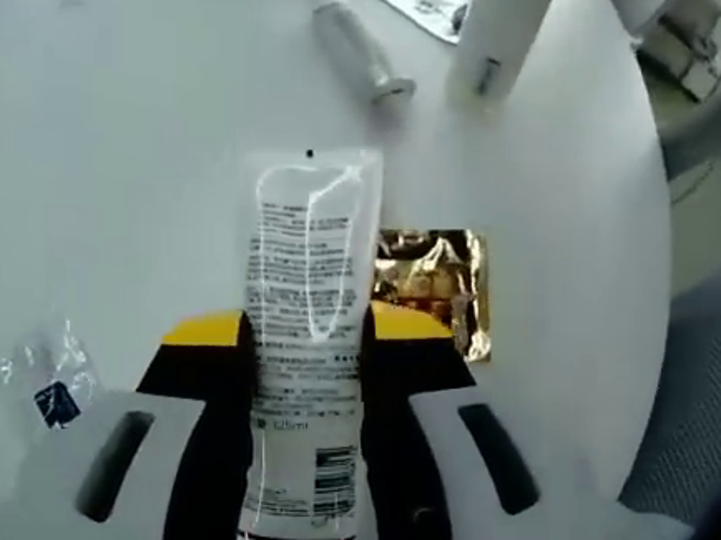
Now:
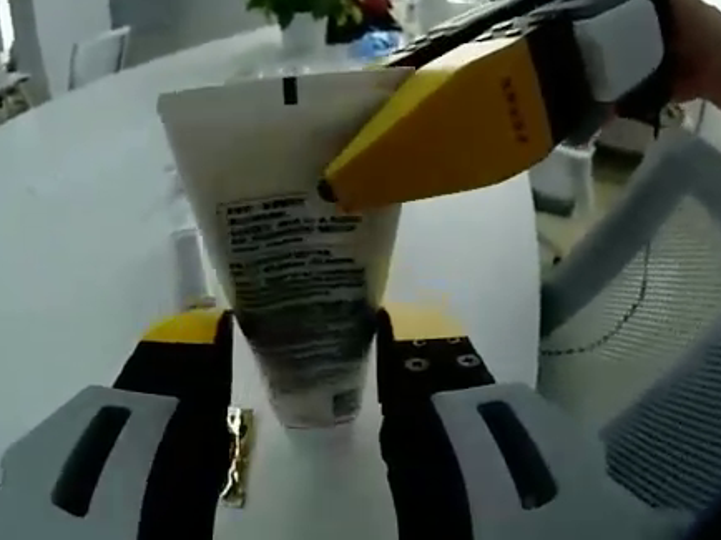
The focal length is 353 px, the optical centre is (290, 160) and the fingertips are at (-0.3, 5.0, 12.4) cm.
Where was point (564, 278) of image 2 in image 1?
[686, 133]
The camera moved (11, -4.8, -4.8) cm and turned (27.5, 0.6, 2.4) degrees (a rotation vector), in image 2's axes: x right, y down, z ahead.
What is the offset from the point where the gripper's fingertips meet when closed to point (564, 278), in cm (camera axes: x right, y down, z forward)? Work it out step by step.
Same point in image 1: (686, 133)
Lens distortion: too large to triangulate
Estimated depth ≈ 19.8 cm
Right of the camera ≈ 20.8 cm
Down from the camera ≈ 9.0 cm
Offset = (right, down, depth) - fingertips = (20.8, 9.0, 19.8) - (-0.3, 5.0, 12.4) = (21.1, 4.0, 7.4) cm
Would the fingertips close on that exact spot? no
